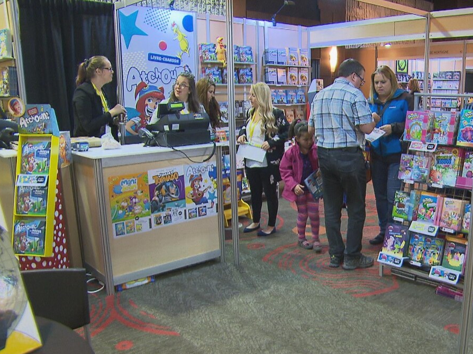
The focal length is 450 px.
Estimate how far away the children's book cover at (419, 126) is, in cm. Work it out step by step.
Edges: (418, 110), (418, 142)
True size ≈ 22.7 cm
Size in the image = 142 − 110 = 32 px
Depth = focal length × true size / size in the image = 450 × 22.7 / 32 = 319.2 cm
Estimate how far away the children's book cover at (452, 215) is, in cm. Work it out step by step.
Edges: (454, 198), (447, 231)
True size ≈ 23.5 cm
Size in the image = √((454 − 447)² + (231 − 198)²) = 34 px
Depth = focal length × true size / size in the image = 450 × 23.5 / 34 = 311.0 cm
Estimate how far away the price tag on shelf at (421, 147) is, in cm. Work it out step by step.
Edges: (409, 145), (436, 148)
True size ≈ 19.6 cm
Size in the image = √((436 − 409)² + (148 − 145)²) = 27 px
Depth = focal length × true size / size in the image = 450 × 19.6 / 27 = 326.7 cm
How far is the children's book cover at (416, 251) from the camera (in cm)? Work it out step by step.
Edges: (418, 233), (414, 264)
True size ≈ 23.3 cm
Size in the image = √((418 − 414)² + (264 − 233)²) = 31 px
Depth = focal length × true size / size in the image = 450 × 23.3 / 31 = 338.2 cm
